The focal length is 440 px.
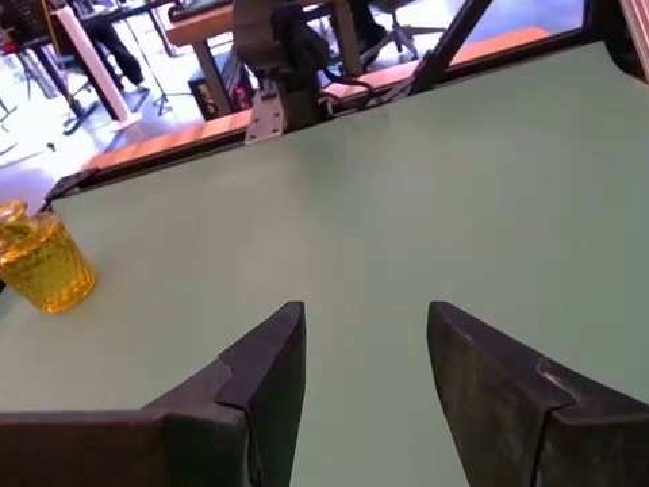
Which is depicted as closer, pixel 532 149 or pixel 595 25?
pixel 532 149

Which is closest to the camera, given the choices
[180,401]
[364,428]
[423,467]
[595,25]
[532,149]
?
[180,401]

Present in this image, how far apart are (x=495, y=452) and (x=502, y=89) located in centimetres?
51.4

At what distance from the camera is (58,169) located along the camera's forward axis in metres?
3.22

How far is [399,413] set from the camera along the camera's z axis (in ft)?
0.81

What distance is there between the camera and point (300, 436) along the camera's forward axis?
0.824 feet

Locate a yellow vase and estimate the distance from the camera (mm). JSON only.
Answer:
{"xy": [39, 257], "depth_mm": 387}

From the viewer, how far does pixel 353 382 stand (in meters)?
0.27

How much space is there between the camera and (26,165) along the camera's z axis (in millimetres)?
3462

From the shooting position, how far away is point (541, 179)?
369 millimetres

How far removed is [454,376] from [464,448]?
0.044 feet

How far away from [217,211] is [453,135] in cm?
26.5

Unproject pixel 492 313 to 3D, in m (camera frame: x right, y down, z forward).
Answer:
(0.108, 0.045, 0.281)

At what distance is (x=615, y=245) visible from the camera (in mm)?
295

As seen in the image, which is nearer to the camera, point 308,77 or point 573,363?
point 573,363

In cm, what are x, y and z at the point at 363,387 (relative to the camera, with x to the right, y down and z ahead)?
(2.3, 8.8, 26.5)

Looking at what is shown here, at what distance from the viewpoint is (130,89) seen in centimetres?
395.2

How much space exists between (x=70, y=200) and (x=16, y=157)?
386.4 cm
